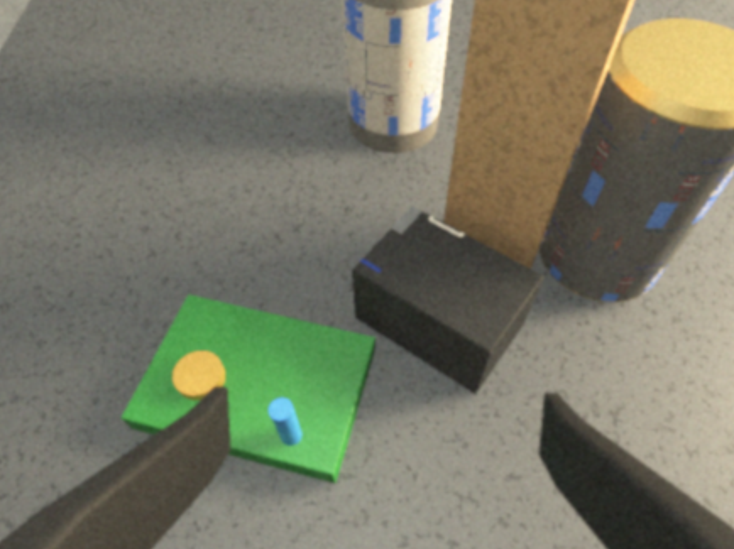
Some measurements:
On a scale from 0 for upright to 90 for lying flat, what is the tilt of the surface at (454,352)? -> 0 degrees.
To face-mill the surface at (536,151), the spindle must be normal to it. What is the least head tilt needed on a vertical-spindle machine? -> 90 degrees.
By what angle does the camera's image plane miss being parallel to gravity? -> 54 degrees.
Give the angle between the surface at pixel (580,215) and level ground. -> 90 degrees.
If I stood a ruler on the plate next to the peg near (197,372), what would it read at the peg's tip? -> 0.6 centimeters.
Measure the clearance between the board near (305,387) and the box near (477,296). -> 0.9 centimeters.
